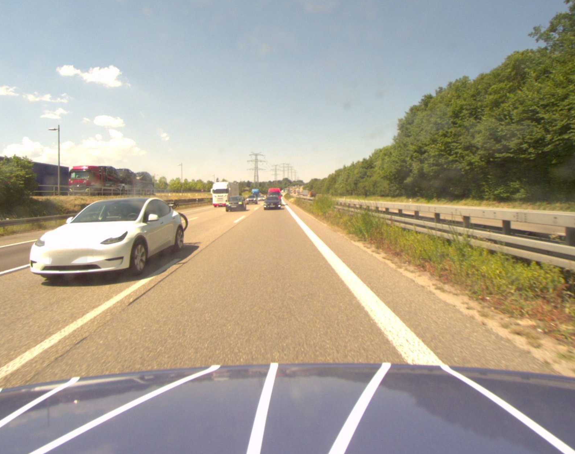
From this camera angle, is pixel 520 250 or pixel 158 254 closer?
pixel 520 250

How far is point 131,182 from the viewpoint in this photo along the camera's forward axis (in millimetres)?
46845

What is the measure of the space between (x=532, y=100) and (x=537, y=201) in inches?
390

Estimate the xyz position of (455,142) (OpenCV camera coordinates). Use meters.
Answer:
(25.62, -13.13, 51.15)

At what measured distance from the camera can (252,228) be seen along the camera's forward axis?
1651 cm

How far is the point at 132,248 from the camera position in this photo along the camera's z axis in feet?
21.0

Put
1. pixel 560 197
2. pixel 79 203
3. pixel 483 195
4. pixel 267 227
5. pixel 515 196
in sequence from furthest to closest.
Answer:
pixel 483 195, pixel 515 196, pixel 560 197, pixel 79 203, pixel 267 227

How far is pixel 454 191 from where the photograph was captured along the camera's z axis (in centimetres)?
4887

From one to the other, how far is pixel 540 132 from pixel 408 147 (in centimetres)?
2770

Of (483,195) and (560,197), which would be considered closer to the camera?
(560,197)

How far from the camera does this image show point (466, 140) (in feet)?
138

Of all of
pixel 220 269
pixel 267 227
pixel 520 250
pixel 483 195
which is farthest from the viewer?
pixel 483 195

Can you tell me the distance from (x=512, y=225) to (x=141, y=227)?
719 centimetres

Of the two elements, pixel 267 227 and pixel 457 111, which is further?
pixel 457 111

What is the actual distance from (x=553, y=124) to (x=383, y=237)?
28441 mm

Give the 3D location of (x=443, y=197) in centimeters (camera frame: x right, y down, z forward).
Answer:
(2450, -487, 5340)

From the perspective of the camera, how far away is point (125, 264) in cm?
620

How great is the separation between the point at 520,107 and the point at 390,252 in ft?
113

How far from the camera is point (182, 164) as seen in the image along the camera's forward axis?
62880mm

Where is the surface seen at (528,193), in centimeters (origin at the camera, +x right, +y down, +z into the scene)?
(2465, -355, 3508)

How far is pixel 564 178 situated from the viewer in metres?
30.3

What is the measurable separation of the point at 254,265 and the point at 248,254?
1595mm

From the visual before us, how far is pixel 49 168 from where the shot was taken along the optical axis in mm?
35398
